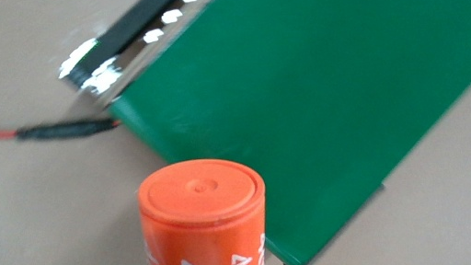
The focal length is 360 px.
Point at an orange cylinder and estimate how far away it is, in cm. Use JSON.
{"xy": [201, 207], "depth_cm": 12.1}
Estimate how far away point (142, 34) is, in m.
0.184
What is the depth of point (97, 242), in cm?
25.9
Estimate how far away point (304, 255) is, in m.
0.222
